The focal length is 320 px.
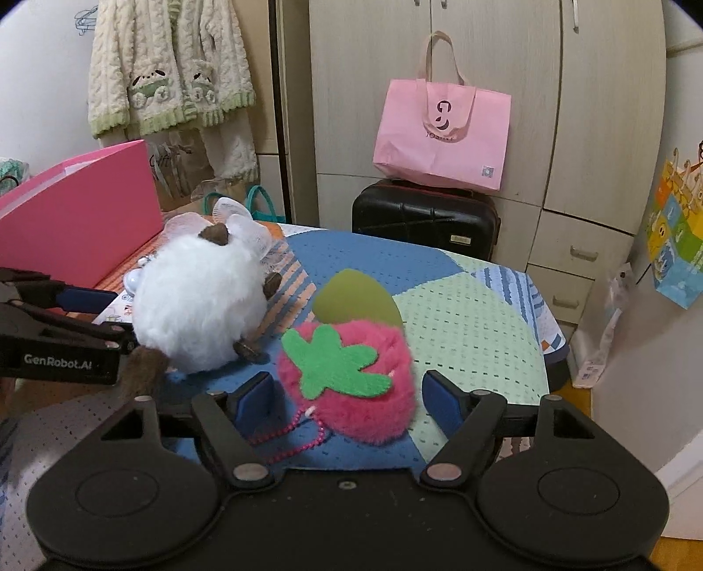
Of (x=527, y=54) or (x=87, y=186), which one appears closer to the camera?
(x=87, y=186)

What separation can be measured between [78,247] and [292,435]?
255 mm

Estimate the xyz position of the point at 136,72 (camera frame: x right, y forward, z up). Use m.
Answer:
(-0.584, 0.597, 0.651)

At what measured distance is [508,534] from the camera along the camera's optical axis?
36 mm

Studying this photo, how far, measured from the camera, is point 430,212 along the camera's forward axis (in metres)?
0.71

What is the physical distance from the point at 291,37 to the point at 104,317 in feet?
3.76

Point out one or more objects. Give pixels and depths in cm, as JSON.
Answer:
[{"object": "strawberry plush", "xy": [351, 380], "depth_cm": 12.7}]

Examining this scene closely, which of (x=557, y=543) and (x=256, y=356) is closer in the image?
(x=557, y=543)

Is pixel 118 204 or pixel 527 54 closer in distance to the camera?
pixel 118 204

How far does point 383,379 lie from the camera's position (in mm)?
124

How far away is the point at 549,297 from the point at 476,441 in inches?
42.24

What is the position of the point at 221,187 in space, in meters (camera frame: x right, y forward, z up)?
(-0.442, 1.056, 0.421)

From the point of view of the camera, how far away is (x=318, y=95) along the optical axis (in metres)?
0.82

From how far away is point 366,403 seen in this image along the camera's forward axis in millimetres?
124

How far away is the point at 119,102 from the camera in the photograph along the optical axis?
58.9 cm

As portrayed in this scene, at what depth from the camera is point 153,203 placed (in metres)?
0.31

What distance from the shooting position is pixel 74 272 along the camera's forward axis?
21.9 centimetres

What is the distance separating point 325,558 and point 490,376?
158mm
